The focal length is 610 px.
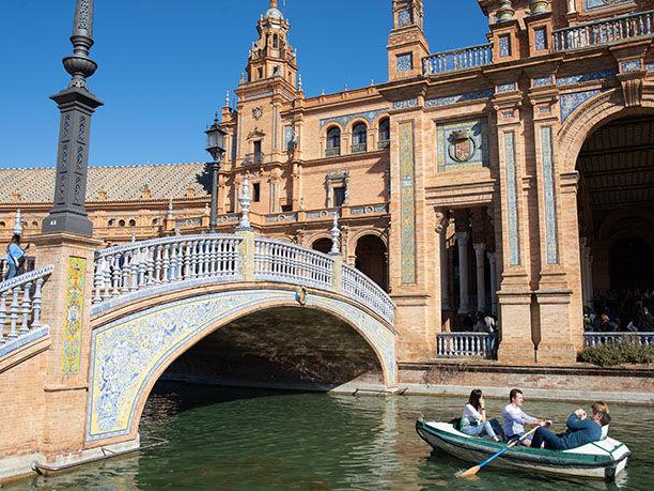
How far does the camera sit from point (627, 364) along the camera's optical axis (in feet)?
50.5

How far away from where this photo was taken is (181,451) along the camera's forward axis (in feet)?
32.5

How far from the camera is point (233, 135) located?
39.0 meters

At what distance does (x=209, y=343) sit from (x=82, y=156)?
32.2ft

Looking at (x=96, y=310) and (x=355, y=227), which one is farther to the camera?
(x=355, y=227)

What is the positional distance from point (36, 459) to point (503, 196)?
14.1 metres

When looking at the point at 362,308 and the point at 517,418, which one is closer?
the point at 517,418

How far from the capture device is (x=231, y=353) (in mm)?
18009

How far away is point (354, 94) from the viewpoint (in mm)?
35494

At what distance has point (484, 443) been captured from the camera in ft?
29.8

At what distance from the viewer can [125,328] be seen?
866 cm

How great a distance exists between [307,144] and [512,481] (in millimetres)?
29331

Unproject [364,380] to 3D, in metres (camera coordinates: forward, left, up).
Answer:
(17.47, -1.08, -3.85)

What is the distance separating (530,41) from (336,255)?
30.1ft

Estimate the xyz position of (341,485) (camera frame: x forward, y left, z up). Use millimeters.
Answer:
(8277, -195, -3248)

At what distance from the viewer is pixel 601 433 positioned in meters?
8.69

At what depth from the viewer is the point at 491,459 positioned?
28.8ft

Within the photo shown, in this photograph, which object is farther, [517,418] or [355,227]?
[355,227]

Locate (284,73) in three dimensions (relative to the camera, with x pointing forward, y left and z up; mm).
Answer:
(38872, 2696, 10980)

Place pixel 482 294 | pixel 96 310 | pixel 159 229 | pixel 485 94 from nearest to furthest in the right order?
pixel 96 310
pixel 485 94
pixel 482 294
pixel 159 229

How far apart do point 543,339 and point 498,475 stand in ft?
27.6

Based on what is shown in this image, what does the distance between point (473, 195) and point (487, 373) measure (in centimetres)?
527

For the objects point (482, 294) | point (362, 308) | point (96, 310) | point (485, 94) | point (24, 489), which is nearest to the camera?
point (24, 489)
